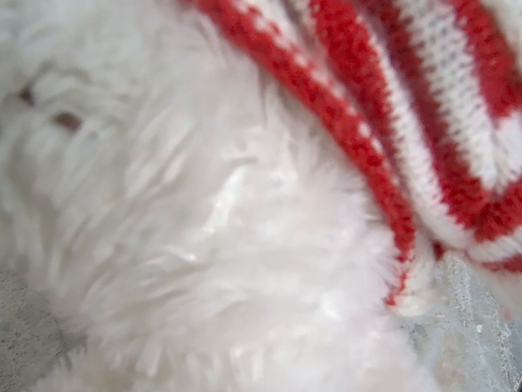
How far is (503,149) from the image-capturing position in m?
0.072

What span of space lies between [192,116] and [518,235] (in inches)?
2.39

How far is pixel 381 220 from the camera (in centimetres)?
7.6

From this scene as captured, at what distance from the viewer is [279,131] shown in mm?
68

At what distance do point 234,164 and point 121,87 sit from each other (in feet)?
0.062

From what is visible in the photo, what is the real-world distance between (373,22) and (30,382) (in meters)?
0.167

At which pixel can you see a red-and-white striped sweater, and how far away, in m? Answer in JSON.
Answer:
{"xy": [370, 44], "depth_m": 0.069}

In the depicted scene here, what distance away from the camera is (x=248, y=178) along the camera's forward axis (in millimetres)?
66

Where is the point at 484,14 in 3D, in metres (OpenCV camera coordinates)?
(0.035, -0.027, 0.068)

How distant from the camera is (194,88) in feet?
0.204

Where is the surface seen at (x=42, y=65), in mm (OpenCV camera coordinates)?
(-30, -16, 58)

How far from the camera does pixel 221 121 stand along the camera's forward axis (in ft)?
0.208

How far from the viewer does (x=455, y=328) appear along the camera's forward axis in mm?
233

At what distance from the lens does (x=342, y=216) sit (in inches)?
2.90

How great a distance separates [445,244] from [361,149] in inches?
1.14
